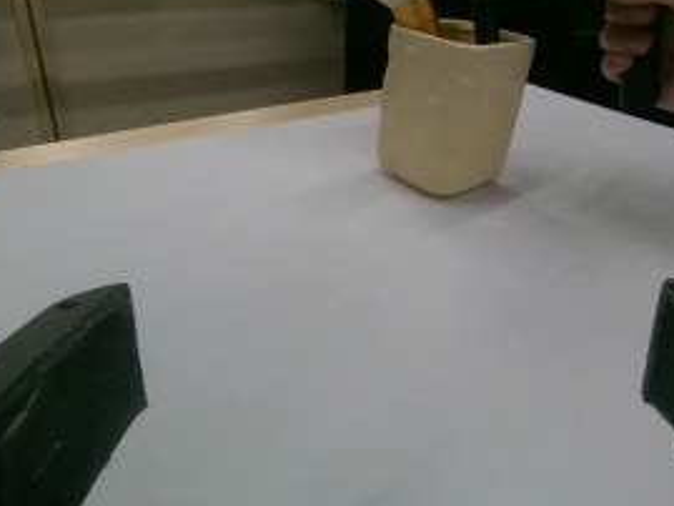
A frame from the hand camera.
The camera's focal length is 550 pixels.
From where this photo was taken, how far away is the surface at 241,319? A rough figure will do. 27cm
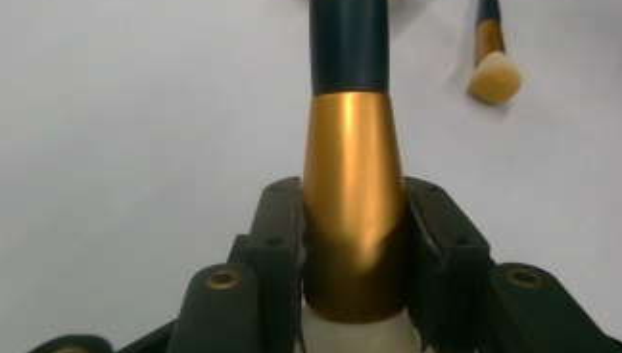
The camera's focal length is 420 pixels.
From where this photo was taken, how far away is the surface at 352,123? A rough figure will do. 7cm
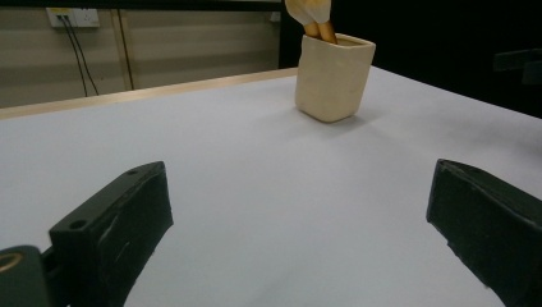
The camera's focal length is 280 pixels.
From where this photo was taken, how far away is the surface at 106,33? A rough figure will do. 123cm
